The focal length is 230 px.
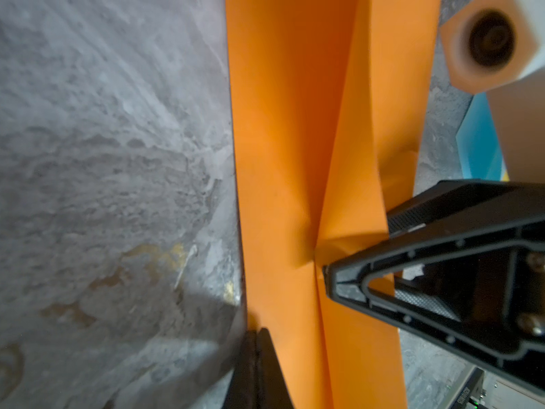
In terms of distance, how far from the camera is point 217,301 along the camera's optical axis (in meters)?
0.083

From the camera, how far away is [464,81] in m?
0.093

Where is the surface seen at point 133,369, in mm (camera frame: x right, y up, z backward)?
(-43, -47, -67)

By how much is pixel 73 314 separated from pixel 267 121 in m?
0.081

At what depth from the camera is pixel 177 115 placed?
6.8 centimetres

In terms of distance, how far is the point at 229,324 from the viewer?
0.087 m

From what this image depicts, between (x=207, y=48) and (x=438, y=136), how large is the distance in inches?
7.81

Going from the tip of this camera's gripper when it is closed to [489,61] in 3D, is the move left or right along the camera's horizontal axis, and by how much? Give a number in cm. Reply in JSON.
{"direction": "right", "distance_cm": 8.1}

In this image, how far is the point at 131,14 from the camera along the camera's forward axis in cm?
5.9

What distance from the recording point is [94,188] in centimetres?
5.7

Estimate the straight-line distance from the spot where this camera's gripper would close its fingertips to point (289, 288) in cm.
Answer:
2.3

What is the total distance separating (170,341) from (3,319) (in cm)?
4.1

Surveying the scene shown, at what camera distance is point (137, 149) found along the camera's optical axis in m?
0.063

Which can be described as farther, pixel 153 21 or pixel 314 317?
pixel 314 317

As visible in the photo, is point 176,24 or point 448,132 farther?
point 448,132

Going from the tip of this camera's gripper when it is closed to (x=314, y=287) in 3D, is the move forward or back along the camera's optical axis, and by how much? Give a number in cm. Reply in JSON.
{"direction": "forward", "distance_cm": 1.9}

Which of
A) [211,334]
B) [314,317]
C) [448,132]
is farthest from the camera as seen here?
[448,132]

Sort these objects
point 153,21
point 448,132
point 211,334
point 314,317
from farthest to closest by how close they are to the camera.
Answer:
1. point 448,132
2. point 314,317
3. point 211,334
4. point 153,21

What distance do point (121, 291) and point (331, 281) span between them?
7.9 centimetres

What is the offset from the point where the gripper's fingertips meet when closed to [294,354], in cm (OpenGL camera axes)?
(1.6, -1.6, -1.5)

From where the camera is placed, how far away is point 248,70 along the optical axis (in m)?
0.081

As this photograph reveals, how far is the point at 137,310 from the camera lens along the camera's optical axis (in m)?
0.066

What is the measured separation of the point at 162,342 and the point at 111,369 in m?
0.015

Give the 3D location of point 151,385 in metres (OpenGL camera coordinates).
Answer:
(-0.039, -0.055, -0.071)

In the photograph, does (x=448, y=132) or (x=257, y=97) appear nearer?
(x=257, y=97)

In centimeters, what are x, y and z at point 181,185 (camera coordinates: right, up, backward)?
(-2.9, 0.5, -7.1)
